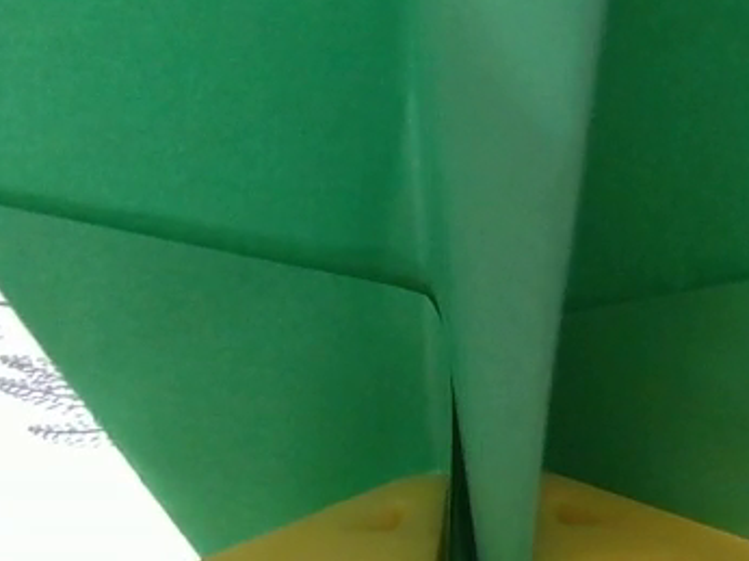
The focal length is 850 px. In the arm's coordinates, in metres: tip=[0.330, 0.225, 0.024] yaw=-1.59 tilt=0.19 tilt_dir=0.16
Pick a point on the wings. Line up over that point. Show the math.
Wings: pixel (204, 59)
Spot straight below the gripper: (482, 449)
Error right in the image ≈ -0.024 m
Error up in the image ≈ 0.051 m
Image right, in the arm's axes = (cos(yaw), sin(yaw)) = (cos(-1.59), sin(-1.59)) = (-0.019, -1.000)
Image up, in the arm's axes = (-sin(yaw), cos(yaw)) = (1.000, -0.019)
Move = error right × image right + error up × image up = -0.024 × (-0.019, -1.000) + 0.051 × (1.000, -0.019) = (0.051, 0.023) m
Goal = tip + move = (0.330, 0.225) + (0.051, 0.023) = (0.381, 0.248) m
Length of the move = √(0.051² + 0.023²) = 0.056 m
Lined up before moving (within 0.02 m)? 0.056 ≥ 0.02, so no
